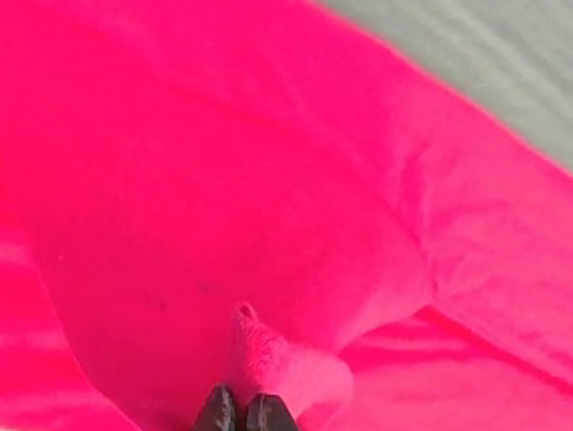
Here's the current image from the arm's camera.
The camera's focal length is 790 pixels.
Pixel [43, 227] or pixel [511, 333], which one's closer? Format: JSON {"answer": "pixel [43, 227]"}
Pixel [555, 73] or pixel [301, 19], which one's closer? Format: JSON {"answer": "pixel [301, 19]"}
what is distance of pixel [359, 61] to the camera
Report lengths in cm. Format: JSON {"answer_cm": 33.9}
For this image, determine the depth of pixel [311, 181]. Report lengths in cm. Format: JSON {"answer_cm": 32.9}
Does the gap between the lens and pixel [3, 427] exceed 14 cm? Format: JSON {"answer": true}
